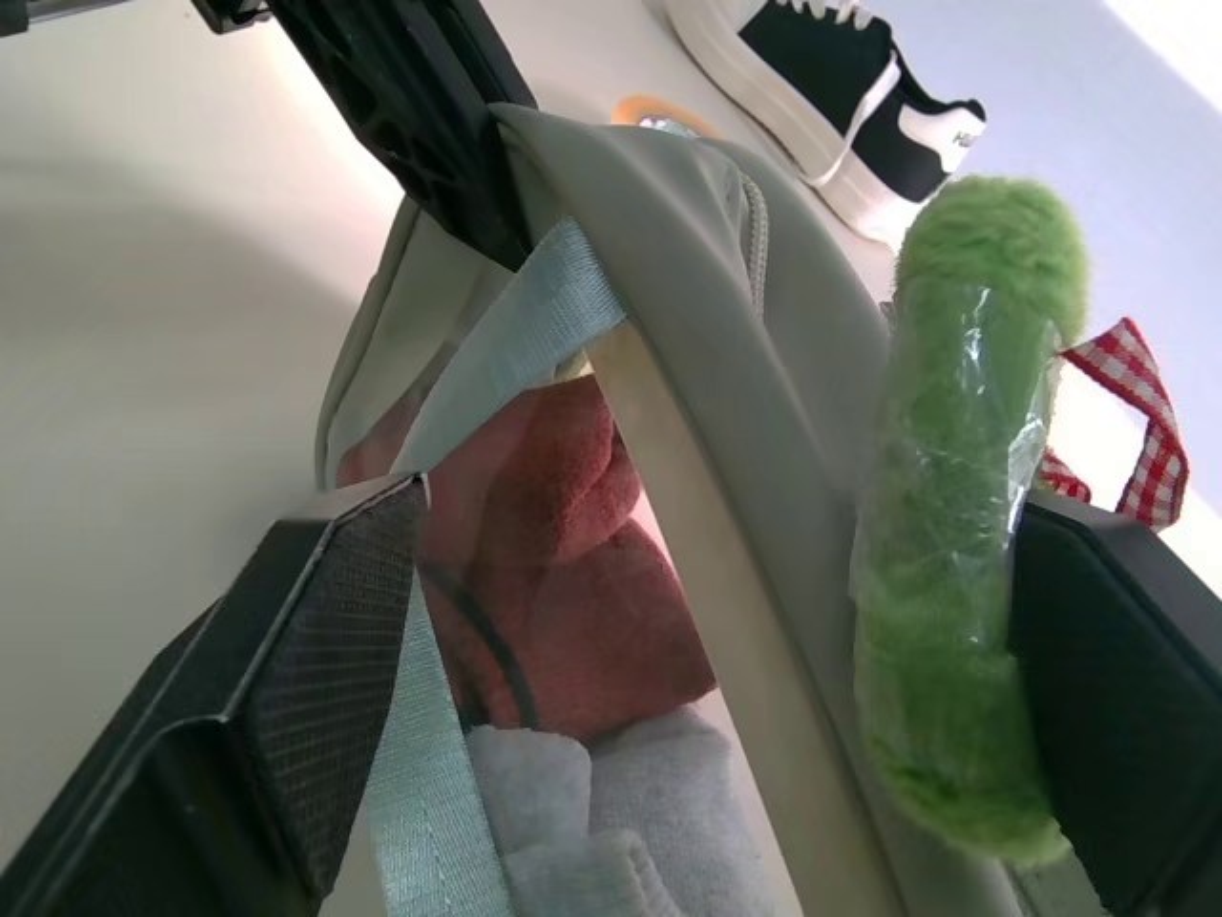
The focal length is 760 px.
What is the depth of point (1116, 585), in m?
0.064
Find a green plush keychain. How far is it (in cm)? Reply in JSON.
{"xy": [965, 518], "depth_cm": 7.3}
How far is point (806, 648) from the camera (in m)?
0.088
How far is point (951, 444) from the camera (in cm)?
7.3
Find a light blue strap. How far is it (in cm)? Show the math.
Pixel: (485, 354)
Endpoints: (411, 427), (598, 264)
Span in pixels = √((598 − 411)² + (427 − 264)²) = 248 px
True span ≈ 4.2 cm
Depth = focal length × true span / span in pixels = 760 × 4.2 / 248 = 12.9 cm
